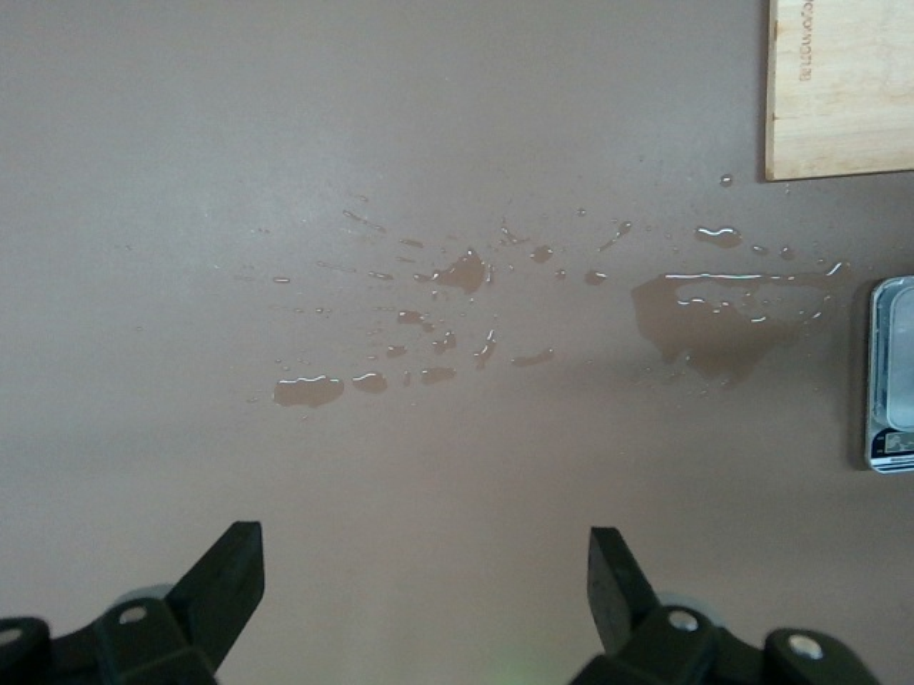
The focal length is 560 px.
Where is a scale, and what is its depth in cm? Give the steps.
Pixel: (890, 384)
Edge pixels: (890, 278), (890, 473)
Size in pixels = 473 − 278 = 195 px
Real size ≈ 20.3 cm
Distance = focal length × real size / size in pixels = 560 × 20.3 / 195 = 58.3 cm
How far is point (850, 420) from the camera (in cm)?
57.9
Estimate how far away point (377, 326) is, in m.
0.56
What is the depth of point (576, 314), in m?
0.55
